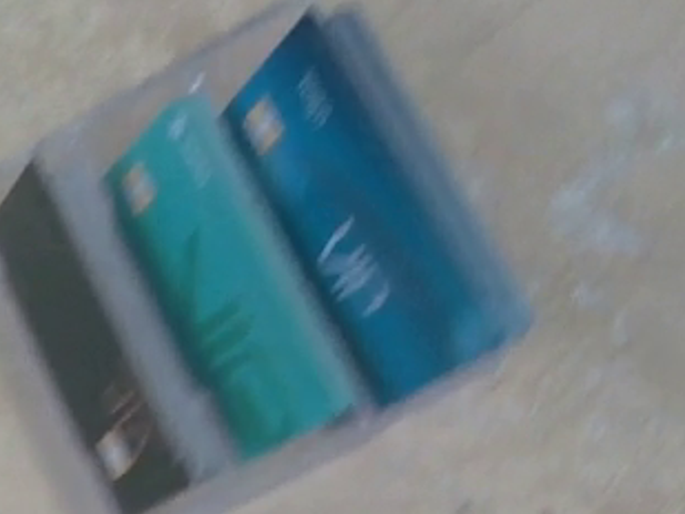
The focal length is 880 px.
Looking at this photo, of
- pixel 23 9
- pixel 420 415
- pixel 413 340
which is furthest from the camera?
pixel 23 9

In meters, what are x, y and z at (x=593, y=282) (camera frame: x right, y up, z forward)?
(0.075, -0.009, 0.279)

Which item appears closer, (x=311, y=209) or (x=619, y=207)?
(x=311, y=209)

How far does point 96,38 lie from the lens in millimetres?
283

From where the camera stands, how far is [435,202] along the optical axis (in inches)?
7.95

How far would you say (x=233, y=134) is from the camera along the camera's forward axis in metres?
0.22

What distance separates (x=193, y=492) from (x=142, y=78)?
13.8 cm

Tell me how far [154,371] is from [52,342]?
0.05m

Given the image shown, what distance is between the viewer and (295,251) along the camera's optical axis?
0.22 metres

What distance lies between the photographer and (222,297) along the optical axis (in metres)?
0.21

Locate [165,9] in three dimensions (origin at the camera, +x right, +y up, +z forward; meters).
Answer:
(-0.058, 0.079, 0.288)

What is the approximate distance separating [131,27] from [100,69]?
0.02 m

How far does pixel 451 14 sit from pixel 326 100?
103 millimetres

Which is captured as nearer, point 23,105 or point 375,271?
point 375,271

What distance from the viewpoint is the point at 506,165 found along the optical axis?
28.7 cm

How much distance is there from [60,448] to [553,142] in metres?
0.18

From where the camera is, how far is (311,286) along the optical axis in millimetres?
215

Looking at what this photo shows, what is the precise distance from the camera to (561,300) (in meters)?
0.28

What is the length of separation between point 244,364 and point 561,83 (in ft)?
0.49

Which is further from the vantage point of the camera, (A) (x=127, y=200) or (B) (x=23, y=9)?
(B) (x=23, y=9)

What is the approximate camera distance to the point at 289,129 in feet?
0.71

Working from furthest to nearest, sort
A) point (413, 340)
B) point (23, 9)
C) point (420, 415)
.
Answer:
point (23, 9), point (420, 415), point (413, 340)

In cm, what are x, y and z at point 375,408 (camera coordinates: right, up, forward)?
(0.8, -3.7, 21.0)
